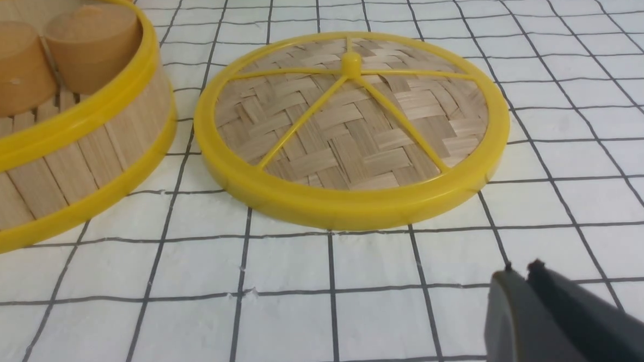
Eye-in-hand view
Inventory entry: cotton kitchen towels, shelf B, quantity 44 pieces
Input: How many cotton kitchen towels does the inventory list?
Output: The inventory lists 44 pieces.
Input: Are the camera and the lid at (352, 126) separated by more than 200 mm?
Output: Yes.
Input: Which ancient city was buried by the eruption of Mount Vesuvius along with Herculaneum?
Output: Pompeii was buried by the eruption in AD 79.
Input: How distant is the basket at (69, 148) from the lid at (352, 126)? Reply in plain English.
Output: I'd say 161 mm.
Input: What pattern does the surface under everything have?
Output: Black grid lines on white
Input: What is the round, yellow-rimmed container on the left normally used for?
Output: It is normally used for steaming food such as buns or dumplings.
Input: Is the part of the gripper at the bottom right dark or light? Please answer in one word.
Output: Dark
